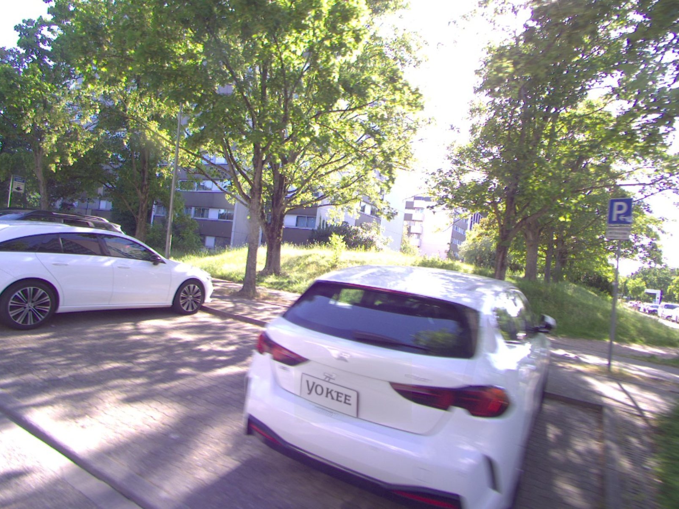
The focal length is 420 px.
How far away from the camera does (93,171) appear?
813 inches

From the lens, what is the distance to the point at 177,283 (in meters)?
7.67

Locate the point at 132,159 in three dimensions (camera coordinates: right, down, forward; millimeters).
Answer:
(-10555, -4660, 21353)

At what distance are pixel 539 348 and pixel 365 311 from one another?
1693 mm

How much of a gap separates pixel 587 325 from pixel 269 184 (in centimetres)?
1397

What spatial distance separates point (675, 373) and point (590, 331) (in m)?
4.86

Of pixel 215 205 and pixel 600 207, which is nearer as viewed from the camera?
pixel 600 207

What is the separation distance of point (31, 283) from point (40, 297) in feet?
0.85

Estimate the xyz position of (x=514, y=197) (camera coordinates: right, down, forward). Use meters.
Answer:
(5.05, -1.57, 12.20)

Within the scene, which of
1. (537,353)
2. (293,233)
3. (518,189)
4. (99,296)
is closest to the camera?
(537,353)

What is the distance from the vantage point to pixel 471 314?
2385 mm

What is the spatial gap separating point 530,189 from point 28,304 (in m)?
11.5

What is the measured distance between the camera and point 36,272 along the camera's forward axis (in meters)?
5.63

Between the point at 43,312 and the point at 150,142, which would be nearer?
the point at 43,312

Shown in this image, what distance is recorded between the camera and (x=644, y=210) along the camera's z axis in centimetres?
1696

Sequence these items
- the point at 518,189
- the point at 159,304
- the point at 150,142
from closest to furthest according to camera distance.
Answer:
the point at 159,304 → the point at 518,189 → the point at 150,142

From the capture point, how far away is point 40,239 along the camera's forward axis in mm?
5848

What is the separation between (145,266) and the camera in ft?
23.5

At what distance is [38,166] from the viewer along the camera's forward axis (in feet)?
54.7

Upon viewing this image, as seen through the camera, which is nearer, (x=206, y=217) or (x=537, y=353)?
(x=537, y=353)

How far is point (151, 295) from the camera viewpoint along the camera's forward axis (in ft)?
23.7

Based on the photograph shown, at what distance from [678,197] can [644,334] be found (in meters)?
5.30

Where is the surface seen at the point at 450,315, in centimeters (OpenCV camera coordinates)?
(63, 34, 238)
